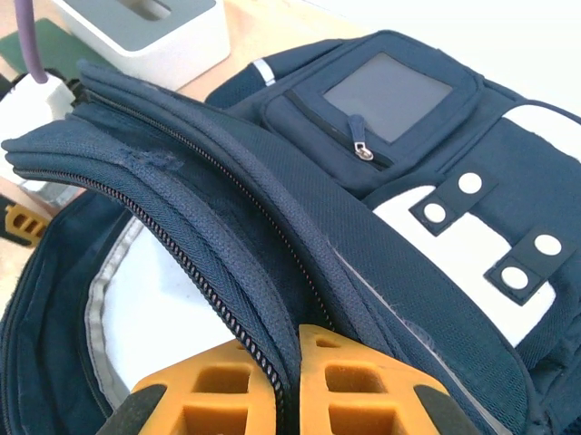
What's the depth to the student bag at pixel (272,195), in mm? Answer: 91 millimetres
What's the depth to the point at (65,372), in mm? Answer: 216 millimetres
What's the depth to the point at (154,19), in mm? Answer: 372 millimetres
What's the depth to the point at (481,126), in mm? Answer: 280 millimetres
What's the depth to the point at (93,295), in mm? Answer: 251 millimetres
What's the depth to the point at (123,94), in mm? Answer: 101 millimetres
